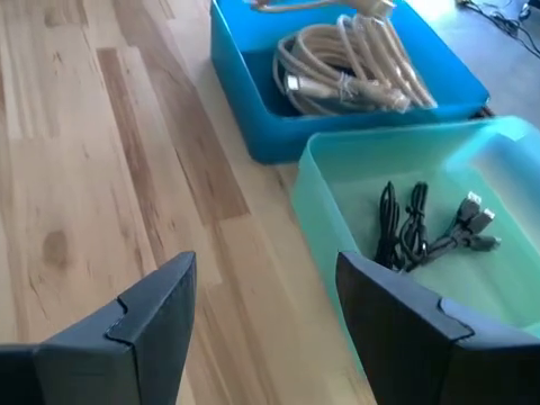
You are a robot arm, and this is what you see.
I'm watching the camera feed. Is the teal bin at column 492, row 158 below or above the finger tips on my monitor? above
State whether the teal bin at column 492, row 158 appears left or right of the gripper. right
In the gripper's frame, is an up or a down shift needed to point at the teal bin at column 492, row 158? down
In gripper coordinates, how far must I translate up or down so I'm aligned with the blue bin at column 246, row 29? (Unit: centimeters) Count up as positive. 9.5
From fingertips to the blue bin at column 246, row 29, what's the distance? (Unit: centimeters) 35.3
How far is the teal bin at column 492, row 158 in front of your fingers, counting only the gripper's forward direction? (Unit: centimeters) 27.9
